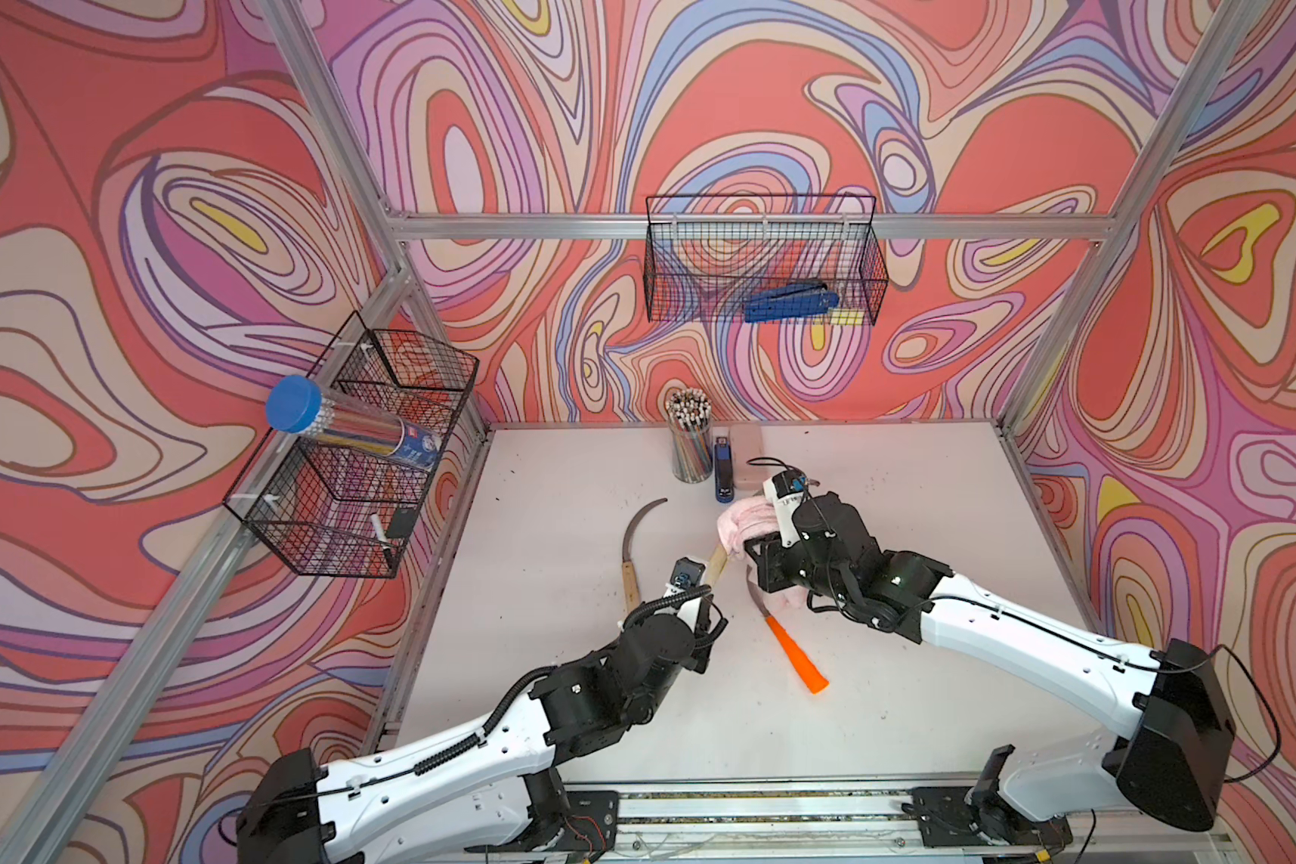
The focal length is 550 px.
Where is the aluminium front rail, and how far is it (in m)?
(601, 820), 0.743 m
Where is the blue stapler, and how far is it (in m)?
(723, 452), 1.140 m
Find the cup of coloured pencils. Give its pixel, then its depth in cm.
(691, 448), 105.1 cm
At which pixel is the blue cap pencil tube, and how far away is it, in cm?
(420, 446), 77.5 cm
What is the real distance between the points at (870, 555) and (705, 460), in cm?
55.0
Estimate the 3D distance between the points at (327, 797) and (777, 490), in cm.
51.6
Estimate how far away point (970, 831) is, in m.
0.734
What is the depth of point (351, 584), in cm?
85.7
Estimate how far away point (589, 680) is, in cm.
56.7
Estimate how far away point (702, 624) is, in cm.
66.8
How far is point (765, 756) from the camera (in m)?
0.823
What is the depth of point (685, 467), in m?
1.093
